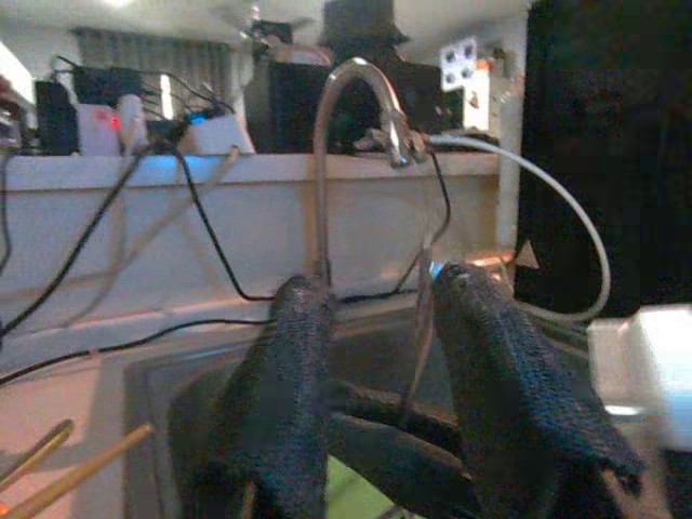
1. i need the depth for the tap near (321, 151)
56.9 centimetres
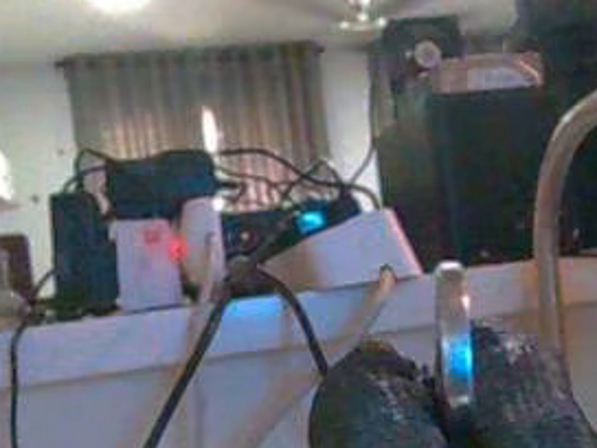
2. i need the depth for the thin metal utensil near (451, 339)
8.9 centimetres
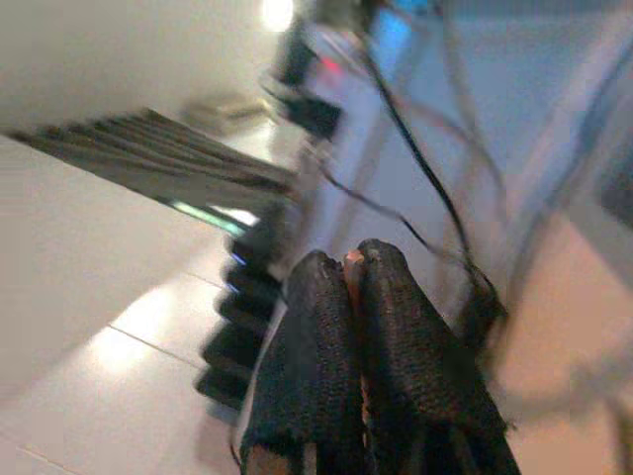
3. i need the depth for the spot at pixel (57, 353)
82.3 centimetres
